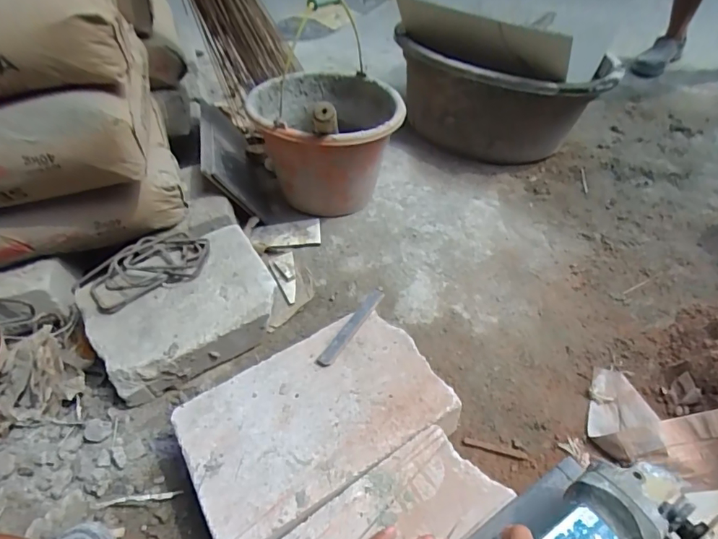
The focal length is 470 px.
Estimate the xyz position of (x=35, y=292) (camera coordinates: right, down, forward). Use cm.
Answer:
(-47.5, 3.3, 68.3)

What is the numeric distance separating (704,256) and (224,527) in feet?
3.157

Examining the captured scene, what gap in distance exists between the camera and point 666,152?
1.250 meters

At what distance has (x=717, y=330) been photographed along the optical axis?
2.159 ft

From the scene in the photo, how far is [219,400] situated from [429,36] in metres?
0.840

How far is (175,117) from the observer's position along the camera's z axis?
1007 mm

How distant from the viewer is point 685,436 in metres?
0.542

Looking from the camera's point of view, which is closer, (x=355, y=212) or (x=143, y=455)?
(x=143, y=455)

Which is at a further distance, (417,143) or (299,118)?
(417,143)

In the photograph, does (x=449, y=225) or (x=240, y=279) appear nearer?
(x=240, y=279)

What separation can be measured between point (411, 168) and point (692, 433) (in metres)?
0.710

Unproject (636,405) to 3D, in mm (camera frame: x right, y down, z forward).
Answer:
(364, 179, 611)

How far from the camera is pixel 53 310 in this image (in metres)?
0.698

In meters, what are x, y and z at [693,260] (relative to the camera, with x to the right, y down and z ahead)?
(0.646, -0.017, 0.899)

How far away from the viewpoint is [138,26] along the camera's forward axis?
89.1 cm

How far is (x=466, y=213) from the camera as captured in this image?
93.3 cm

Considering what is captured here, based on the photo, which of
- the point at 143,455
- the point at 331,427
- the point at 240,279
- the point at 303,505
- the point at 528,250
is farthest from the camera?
the point at 528,250

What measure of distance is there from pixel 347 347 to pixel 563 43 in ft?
2.286

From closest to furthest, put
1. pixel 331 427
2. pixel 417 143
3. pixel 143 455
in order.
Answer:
pixel 331 427
pixel 143 455
pixel 417 143

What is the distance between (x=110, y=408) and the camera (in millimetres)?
650

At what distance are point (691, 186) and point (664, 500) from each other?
3.259 feet

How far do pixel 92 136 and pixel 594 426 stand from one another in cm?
74.7

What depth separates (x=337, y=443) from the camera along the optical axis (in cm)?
53.5
